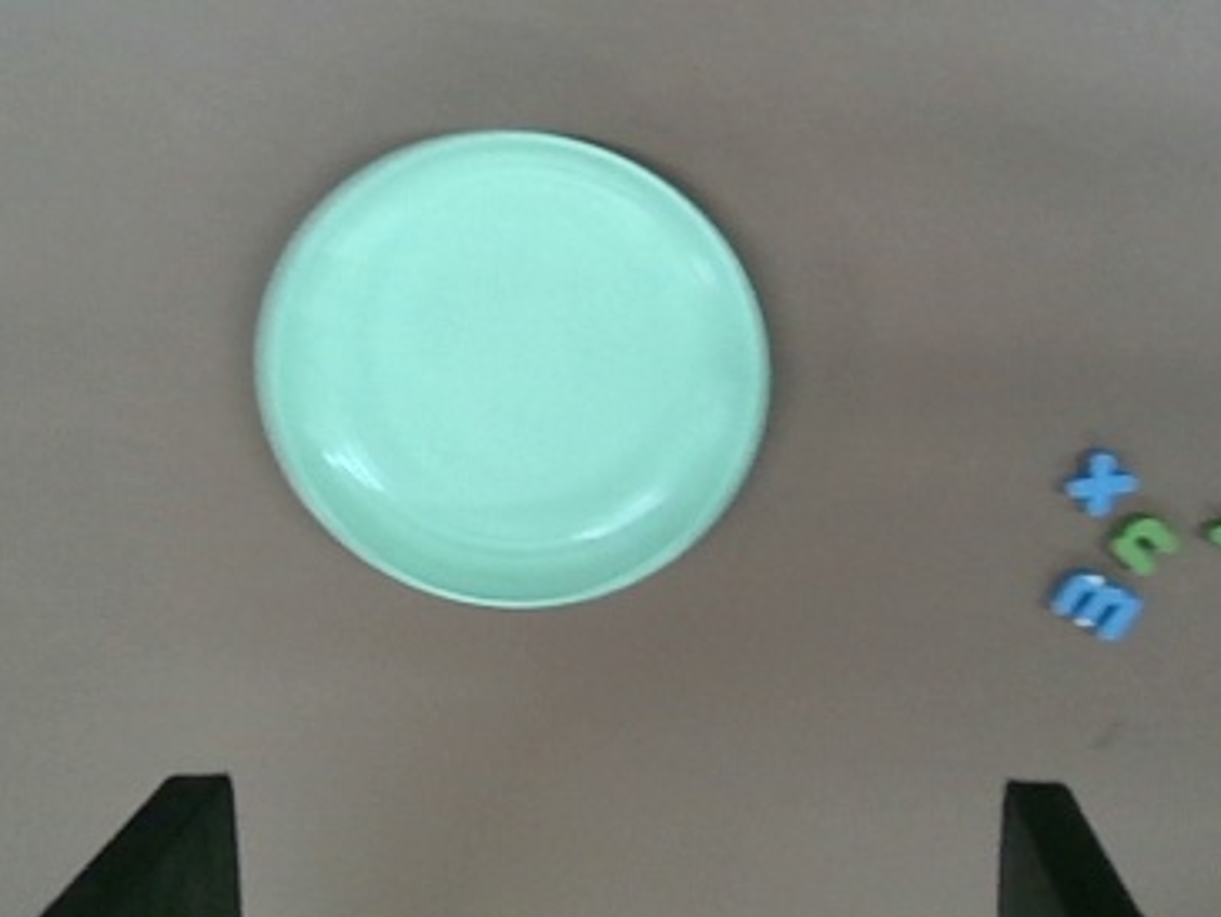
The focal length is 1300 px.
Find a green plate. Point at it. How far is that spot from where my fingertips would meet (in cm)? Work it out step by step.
Where the fingertips would meet: at (618, 852), depth ≈ 16.4 cm
Green plate: at (513, 356), depth ≈ 54.1 cm
Forward = object depth - fingertip depth = 54.1 - 16.4 = 37.7 cm
Right of the fingertips ≈ -6.7 cm
Down from the fingertips ≈ -6.5 cm
Total distance = sqrt(forward^2 + right^2 + down^2) = sqrt(37.7^2 + (-6.7)^2 + (-6.5)^2) = 38.8 cm
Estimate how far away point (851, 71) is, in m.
0.525
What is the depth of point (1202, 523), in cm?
59.5
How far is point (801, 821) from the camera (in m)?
0.623
